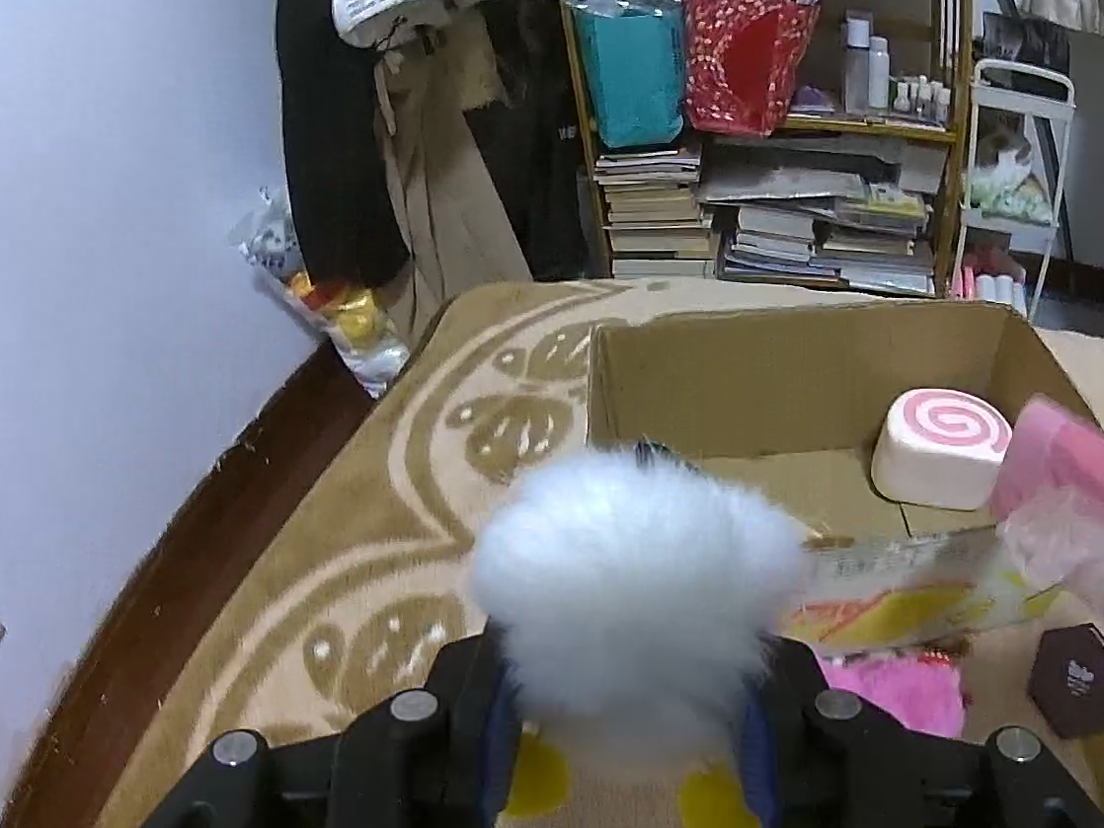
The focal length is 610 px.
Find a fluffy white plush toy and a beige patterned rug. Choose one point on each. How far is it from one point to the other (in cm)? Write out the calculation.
Fluffy white plush toy: at (630, 575), depth: about 8.1 cm
Beige patterned rug: at (377, 545), depth: about 38.2 cm
Gap across the image: about 17.5 cm
Depth gap = 38.2 - 8.1 = 30.1 cm
Distance = sqrt(gap across the image^2 + depth gap^2) = sqrt(17.5^2 + 30.1^2) = 34.8 cm
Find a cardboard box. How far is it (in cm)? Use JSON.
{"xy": [778, 402], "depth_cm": 34.2}
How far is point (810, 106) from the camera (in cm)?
95.4
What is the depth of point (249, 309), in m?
1.013
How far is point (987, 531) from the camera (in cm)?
19.8
